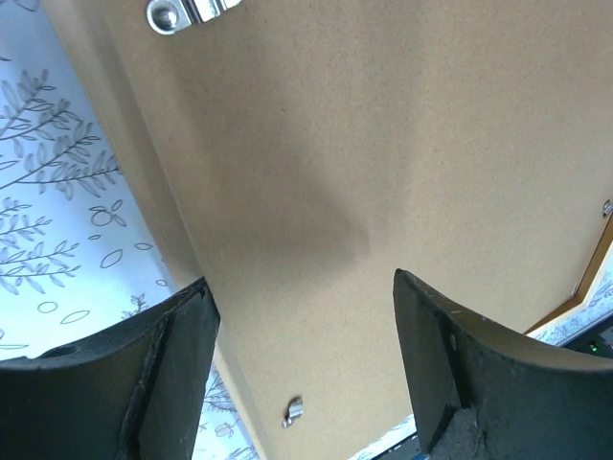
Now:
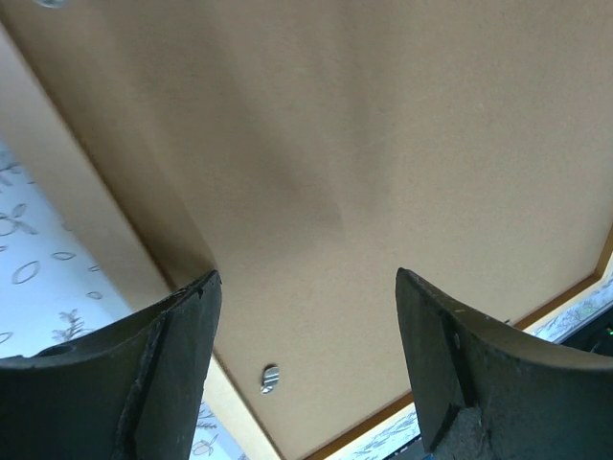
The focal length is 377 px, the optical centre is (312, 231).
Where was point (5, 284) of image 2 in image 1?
[94, 267]
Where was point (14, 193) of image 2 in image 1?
[116, 190]
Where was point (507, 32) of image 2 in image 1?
[531, 78]
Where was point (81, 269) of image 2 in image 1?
[155, 259]
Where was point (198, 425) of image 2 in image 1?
[223, 410]
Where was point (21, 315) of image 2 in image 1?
[100, 296]
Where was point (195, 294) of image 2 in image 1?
on the gripper
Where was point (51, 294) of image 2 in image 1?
[127, 279]
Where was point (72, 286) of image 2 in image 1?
[145, 273]
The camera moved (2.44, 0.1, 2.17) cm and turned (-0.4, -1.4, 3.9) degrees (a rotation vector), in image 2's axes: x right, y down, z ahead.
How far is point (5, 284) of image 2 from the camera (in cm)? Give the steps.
In image 1: (94, 267)
Lens distortion: small
Without the rotation = (94, 267) rotated by (0.4, 1.4, -3.9) degrees = (109, 278)
Shift in x = 109 - 5 = 104 px
Pixels from centre = 109 - 312 = -203 px
Depth = (focal length * move right - pixels from centre * move ahead) / shift = (377 * 2.44 - (-203) * 2.17) / 104 = (919.88 - (-440.51)) / 104 = 1360.39 / 104 = 13.1 cm
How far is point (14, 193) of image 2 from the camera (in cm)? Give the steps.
In image 1: (116, 190)
Lens distortion: small
Without the rotation = (116, 190) rotated by (0.4, 1.4, -3.9) degrees = (125, 201)
Shift in x = 125 - 14 = 111 px
Pixels from centre = 125 - 312 = -187 px
Depth = (focal length * move right - pixels from centre * move ahead) / shift = (377 * 2.44 - (-187) * 2.17) / 111 = (919.88 - (-405.79)) / 111 = 1325.67 / 111 = 11.9 cm
